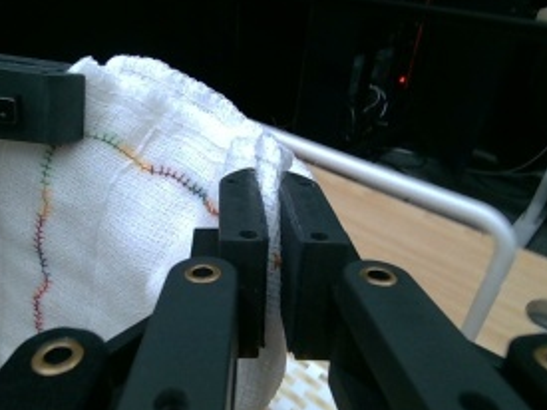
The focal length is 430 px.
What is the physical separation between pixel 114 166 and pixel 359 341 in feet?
0.356

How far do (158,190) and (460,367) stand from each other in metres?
0.106

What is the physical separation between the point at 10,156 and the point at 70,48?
3.670 feet

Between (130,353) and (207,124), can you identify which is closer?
(130,353)

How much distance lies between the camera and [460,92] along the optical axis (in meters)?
1.625

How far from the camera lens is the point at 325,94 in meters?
1.558

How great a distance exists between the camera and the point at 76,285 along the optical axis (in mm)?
148

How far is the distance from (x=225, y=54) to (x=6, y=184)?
1421 mm

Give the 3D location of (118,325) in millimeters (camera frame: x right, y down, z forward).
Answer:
(-50, 39, 137)

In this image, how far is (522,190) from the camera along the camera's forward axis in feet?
6.067

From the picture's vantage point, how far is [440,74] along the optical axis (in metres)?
1.801

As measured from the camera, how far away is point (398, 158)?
203.2cm

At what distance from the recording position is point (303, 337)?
0.271 ft

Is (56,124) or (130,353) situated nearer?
(130,353)

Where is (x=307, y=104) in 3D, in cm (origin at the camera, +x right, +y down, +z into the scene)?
(11.6, -35.5, 153.7)

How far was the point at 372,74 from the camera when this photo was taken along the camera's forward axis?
1835 mm

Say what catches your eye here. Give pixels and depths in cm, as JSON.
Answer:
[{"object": "cloth", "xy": [108, 243], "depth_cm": 14.3}]

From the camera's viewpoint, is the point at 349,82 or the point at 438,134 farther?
the point at 438,134
